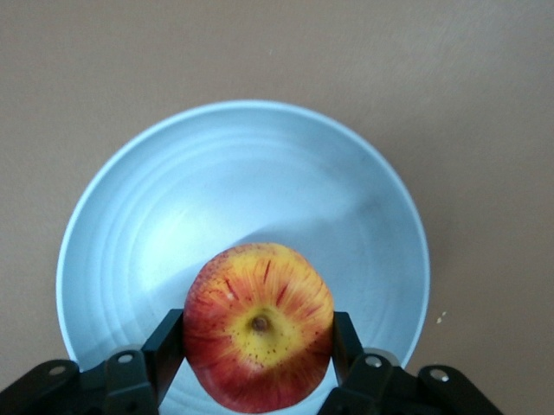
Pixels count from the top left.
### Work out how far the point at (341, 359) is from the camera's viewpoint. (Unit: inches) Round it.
Close to 5 in.

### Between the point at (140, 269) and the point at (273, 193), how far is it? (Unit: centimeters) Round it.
Somewhere around 9 cm.

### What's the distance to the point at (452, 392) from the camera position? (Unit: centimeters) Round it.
Looks like 10 cm.

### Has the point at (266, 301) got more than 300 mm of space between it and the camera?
No.

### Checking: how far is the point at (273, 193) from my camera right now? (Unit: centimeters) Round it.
I'd say 20 cm.

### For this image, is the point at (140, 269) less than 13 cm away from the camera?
No.

